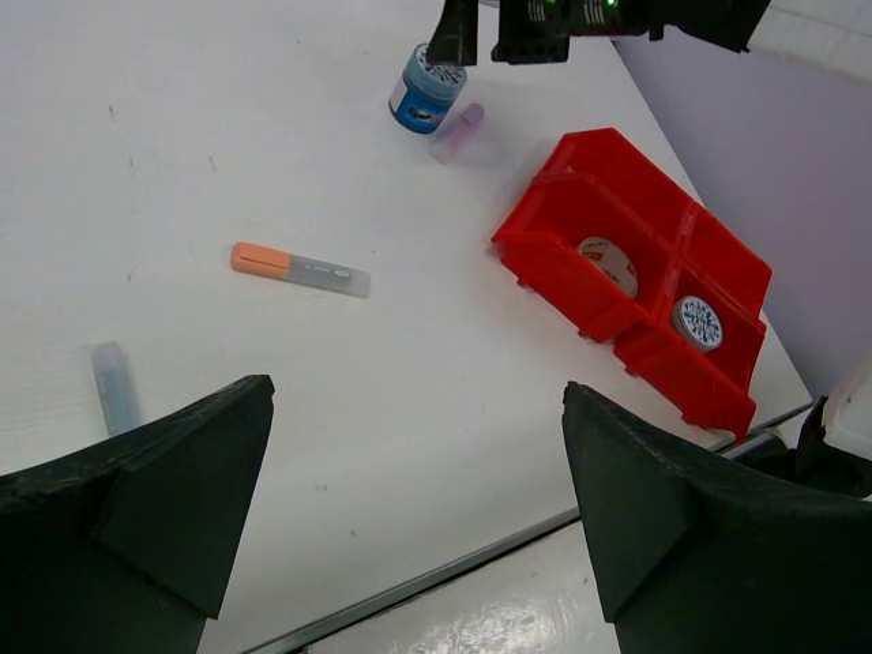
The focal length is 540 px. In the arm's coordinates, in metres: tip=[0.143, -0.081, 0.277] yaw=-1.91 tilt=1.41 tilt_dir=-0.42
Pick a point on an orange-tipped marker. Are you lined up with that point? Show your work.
Orange-tipped marker: pixel (255, 259)
Spot straight below the gripper: (245, 528)
Error right in the picture ≈ -0.030 m
Error up in the picture ≈ 0.200 m
Picture right, in the arm's axes = (cos(yaw), sin(yaw)) = (cos(-1.91), sin(-1.91)) = (-0.333, -0.943)
Picture up, in the arm's axes = (-sin(yaw), cos(yaw)) = (0.943, -0.333)
Move = error right × picture right + error up × picture up = -0.030 × (-0.333, -0.943) + 0.200 × (0.943, -0.333) = (0.199, -0.038) m
New position = tip + move = (0.143, -0.081) + (0.199, -0.038) = (0.342, -0.119) m
Distance to move = √(0.199² + (-0.038)²) = 0.203 m
Lined up (within 0.02 m)? 0.203 ≥ 0.02, so no
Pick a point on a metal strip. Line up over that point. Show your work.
Metal strip: pixel (401, 593)
Spot straight below the gripper: (245, 528)
Error right in the picture ≈ 0.115 m
Error up in the picture ≈ -0.036 m
Picture right, in the arm's axes = (cos(yaw), sin(yaw)) = (cos(-1.91), sin(-1.91)) = (-0.333, -0.943)
Picture up, in the arm's axes = (-sin(yaw), cos(yaw)) = (0.943, -0.333)
Move = error right × picture right + error up × picture up = 0.115 × (-0.333, -0.943) + (-0.036) × (0.943, -0.333) = (-0.072, -0.096) m
New position = tip + move = (0.143, -0.081) + (-0.072, -0.096) = (0.071, -0.177) m
Distance to move = √((-0.072)² + (-0.096)²) = 0.120 m
Already lined up (within 0.02 m)? 0.120 ≥ 0.02, so no
